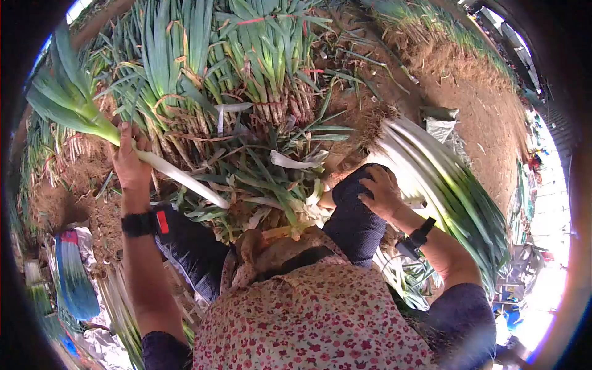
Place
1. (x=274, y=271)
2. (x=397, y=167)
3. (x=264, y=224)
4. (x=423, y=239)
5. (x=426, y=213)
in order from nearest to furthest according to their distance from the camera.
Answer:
1. (x=274, y=271)
2. (x=423, y=239)
3. (x=426, y=213)
4. (x=397, y=167)
5. (x=264, y=224)

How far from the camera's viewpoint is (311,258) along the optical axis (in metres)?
0.325

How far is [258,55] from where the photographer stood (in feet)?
1.790

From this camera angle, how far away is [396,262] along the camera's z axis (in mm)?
806

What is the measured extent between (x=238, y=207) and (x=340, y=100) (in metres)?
0.792

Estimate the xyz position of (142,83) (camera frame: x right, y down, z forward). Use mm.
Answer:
(-620, -435, 485)

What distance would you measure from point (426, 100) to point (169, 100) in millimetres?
1655

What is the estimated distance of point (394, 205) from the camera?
38.7 cm

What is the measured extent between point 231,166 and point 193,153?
0.229 meters

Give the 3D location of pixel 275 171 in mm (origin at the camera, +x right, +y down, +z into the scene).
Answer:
(-77, -79, 752)

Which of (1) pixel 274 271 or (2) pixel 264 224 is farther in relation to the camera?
(2) pixel 264 224

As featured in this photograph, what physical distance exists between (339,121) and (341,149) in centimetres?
17.1

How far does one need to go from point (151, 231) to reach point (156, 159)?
13.0 centimetres

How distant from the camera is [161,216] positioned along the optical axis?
249mm

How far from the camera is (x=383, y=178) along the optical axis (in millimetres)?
431

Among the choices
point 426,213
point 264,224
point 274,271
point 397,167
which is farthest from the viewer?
point 264,224

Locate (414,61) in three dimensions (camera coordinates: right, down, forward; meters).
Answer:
(0.949, -1.026, 1.013)

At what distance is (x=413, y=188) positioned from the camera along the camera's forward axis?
55.2 cm

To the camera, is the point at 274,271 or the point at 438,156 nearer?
the point at 274,271

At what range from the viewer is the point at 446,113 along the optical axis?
2.906 ft

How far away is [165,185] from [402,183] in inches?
39.82

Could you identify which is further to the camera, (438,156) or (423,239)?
(438,156)

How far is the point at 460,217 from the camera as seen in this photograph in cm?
45.5
